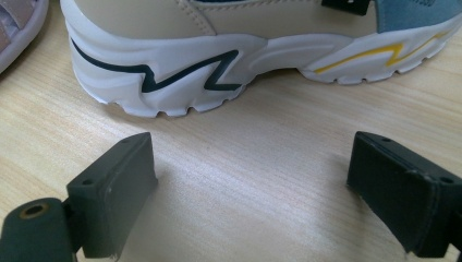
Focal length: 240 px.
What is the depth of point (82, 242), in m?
0.060
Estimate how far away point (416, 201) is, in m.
0.061
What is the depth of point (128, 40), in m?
0.087
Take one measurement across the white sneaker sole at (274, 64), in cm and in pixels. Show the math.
Real size ≈ 16.5 cm
Edge pixels: (72, 57), (410, 69)
Size in the image = √((410 − 72)² + (69 − 57)²) = 338 px
